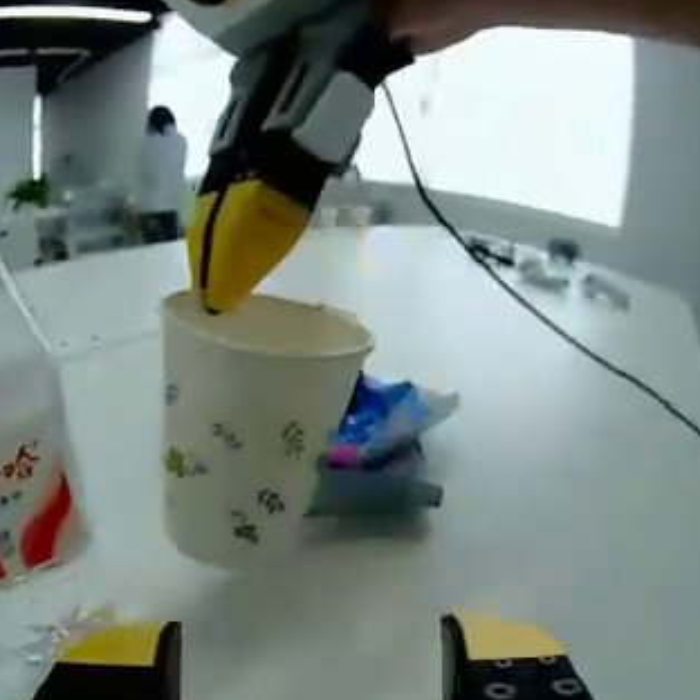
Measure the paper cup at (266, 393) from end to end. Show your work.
Real size ≈ 9.6 cm
Edge pixels: (266, 297), (266, 555)
Size in pixels = 555 - 297 = 258 px
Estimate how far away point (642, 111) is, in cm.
146.2
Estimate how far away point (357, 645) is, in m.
0.180
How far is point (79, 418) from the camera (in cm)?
33.0
